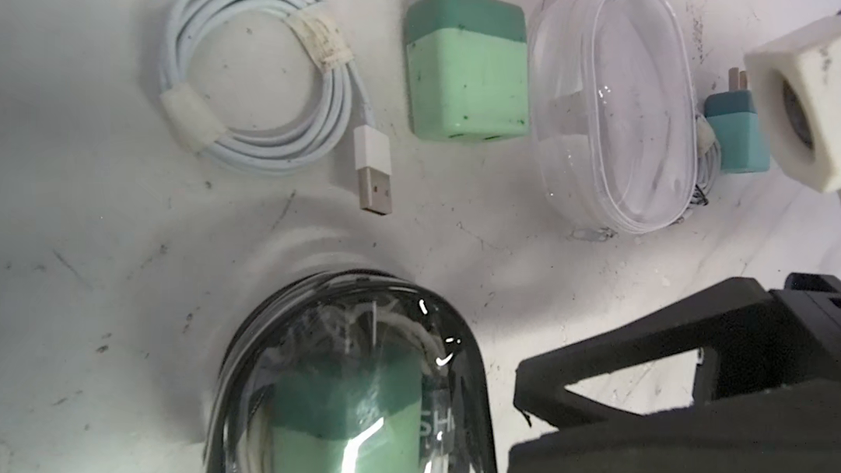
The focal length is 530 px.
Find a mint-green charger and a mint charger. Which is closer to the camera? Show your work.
Mint-green charger: pixel (342, 469), depth ≈ 13.0 cm
Mint charger: pixel (465, 75), depth ≈ 17.9 cm
Compare the depths: 13.0 < 17.9
Closer: mint-green charger
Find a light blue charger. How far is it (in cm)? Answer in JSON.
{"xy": [735, 138], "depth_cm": 32.3}
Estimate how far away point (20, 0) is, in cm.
12.6
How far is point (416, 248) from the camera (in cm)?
19.6
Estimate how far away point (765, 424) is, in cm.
11.5
